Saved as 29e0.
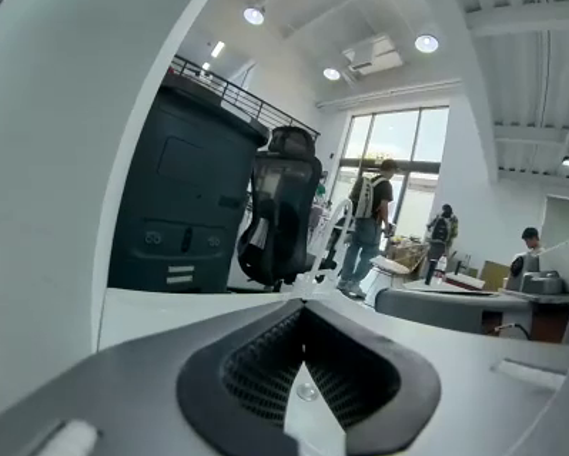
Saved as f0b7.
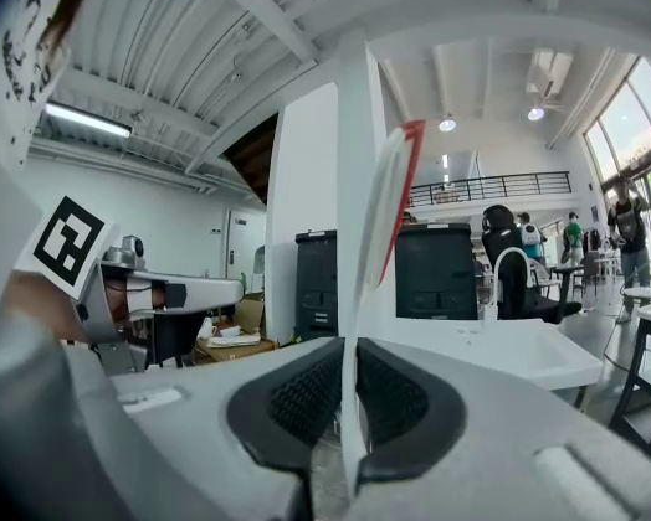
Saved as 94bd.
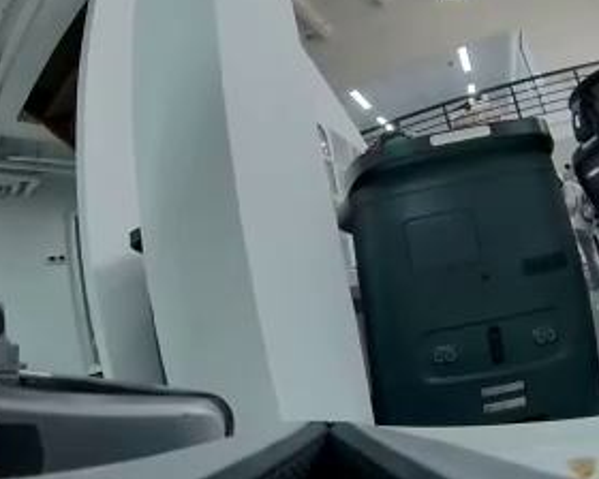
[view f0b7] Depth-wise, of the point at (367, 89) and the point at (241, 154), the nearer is the point at (367, 89).
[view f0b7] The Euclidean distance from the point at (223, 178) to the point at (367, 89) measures 10.4 ft.
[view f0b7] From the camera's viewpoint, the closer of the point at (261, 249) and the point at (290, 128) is the point at (290, 128).
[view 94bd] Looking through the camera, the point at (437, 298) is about 2.1 ft away.
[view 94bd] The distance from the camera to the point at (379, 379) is 2.3 ft.
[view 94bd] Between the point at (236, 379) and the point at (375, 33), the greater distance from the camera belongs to the point at (375, 33).
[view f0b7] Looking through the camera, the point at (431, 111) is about 13.6 ft away.
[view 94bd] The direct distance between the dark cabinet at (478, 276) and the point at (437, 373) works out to 0.8 ft.
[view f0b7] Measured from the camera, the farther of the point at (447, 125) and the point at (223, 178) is the point at (447, 125).
